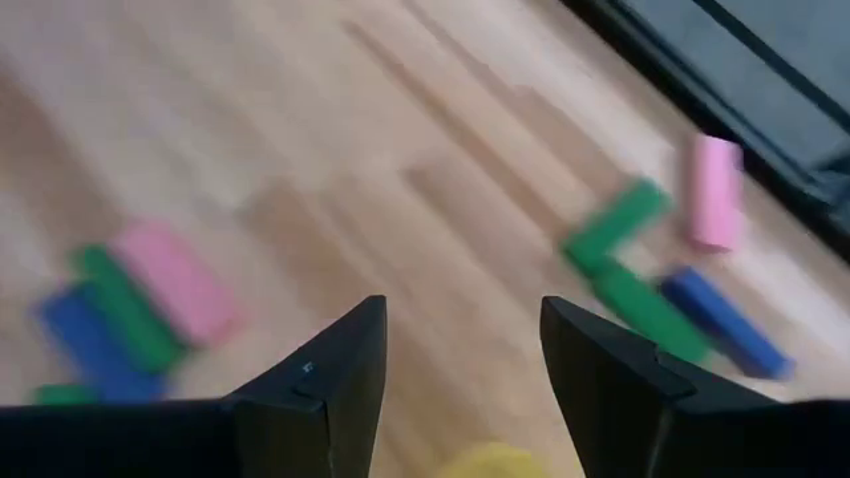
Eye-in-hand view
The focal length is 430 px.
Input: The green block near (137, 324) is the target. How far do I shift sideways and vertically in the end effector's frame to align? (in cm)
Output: left 16 centimetres / down 6 centimetres
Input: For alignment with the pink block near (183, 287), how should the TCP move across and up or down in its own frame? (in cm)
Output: left 15 centimetres / down 5 centimetres
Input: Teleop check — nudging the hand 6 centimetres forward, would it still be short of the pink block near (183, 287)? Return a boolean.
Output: true
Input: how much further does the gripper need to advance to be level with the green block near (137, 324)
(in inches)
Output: 3 inches
